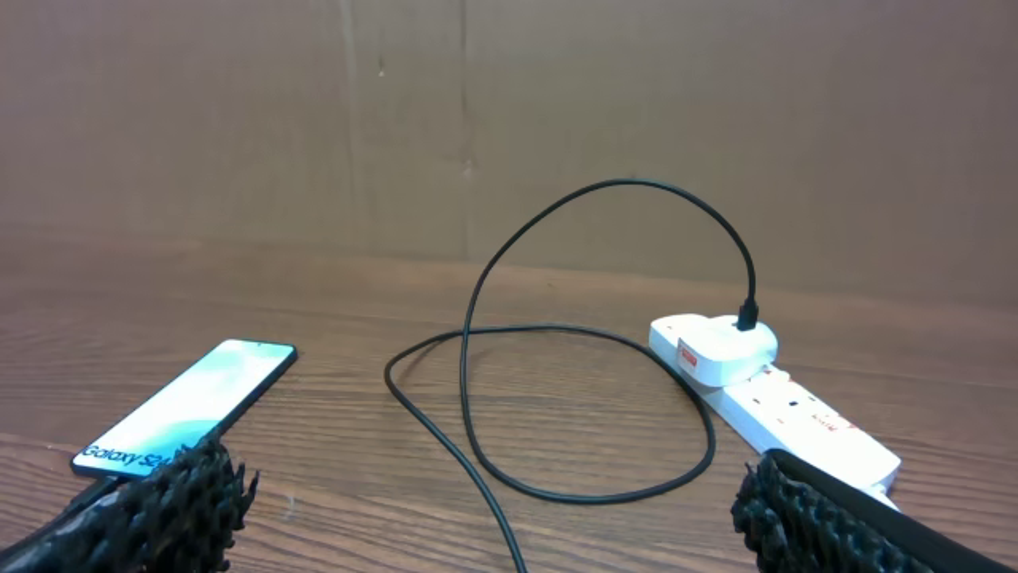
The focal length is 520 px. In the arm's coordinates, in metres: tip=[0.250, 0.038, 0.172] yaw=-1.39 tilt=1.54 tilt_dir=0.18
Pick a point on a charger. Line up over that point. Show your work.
Charger: pixel (718, 350)
Where the gripper would land: below the image
Gap right in the image ≈ 0.155 m
Gap up in the image ≈ 0.245 m
Image right, in the arm's axes = (cos(yaw), sin(yaw)) = (cos(-1.39), sin(-1.39)) = (0.180, -0.984)
Image up, in the arm's axes = (-sin(yaw), cos(yaw)) = (0.984, 0.180)
Move = gap right × image right + gap up × image up = 0.155 × (0.180, -0.984) + 0.245 × (0.984, 0.180) = (0.269, -0.108) m
New position = tip + move = (0.250, 0.038) + (0.269, -0.108) = (0.519, -0.070) m
Distance to move = √(0.269² + (-0.108)²) = 0.290 m
Lined up already (within 0.02 m)? 0.290 ≥ 0.02, so no
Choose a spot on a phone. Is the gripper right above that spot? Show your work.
Phone: pixel (182, 405)
Where the gripper would land: below the image
Gap right in the image ≈ -0.242 m
Gap up in the image ≈ 0.236 m
Image right, in the arm's axes = (cos(yaw), sin(yaw)) = (cos(-1.39), sin(-1.39)) = (0.180, -0.984)
Image up, in the arm's axes = (-sin(yaw), cos(yaw)) = (0.984, 0.180)
Move = gap right × image right + gap up × image up = -0.242 × (0.180, -0.984) + 0.236 × (0.984, 0.180) = (0.189, 0.281) m
New position = tip + move = (0.250, 0.038) + (0.189, 0.281) = (0.439, 0.319) m
Distance to move = √(0.189² + 0.281²) = 0.339 m
Lined up (within 0.02 m)? 0.339 ≥ 0.02, so no
